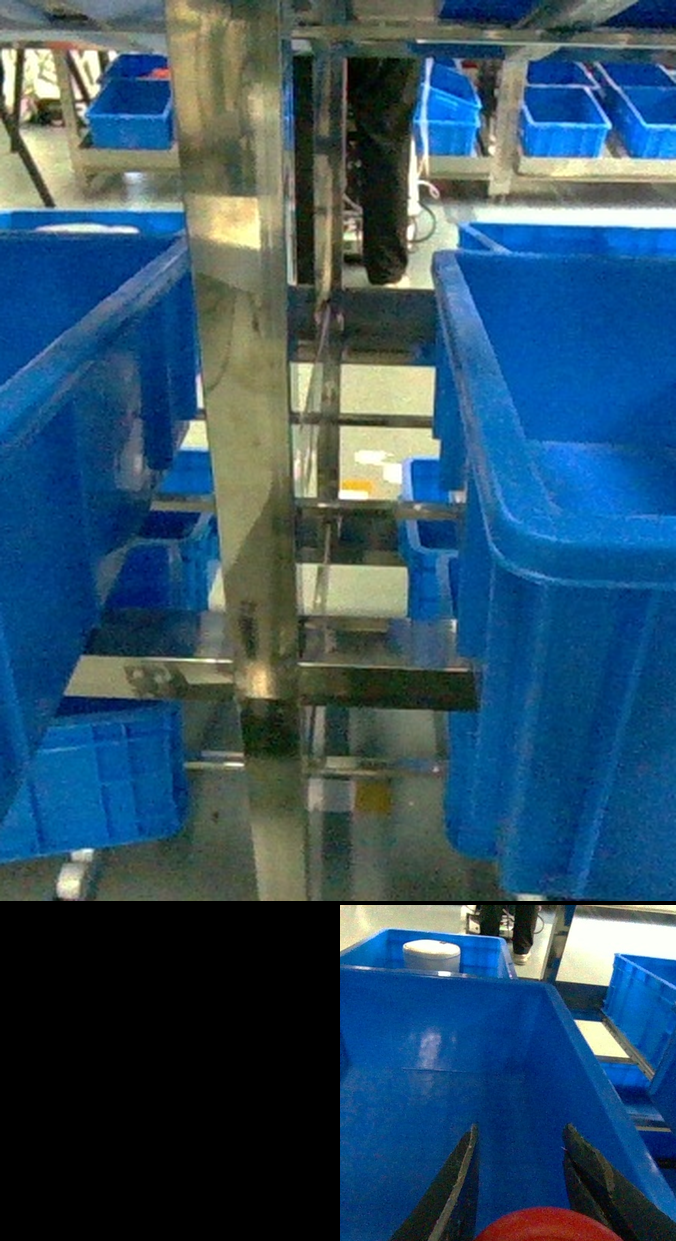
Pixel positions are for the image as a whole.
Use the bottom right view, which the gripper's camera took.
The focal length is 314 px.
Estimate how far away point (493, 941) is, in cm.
82.7
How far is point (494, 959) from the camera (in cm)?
84.5
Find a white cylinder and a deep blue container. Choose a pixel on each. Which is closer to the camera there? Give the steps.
White cylinder: at (432, 954), depth: about 73.6 cm
Deep blue container: at (432, 1105), depth: about 47.8 cm
Comparison: 47.8 < 73.6
Closer: deep blue container
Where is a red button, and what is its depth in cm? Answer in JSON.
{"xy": [549, 1234], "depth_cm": 6.2}
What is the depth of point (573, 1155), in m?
0.087
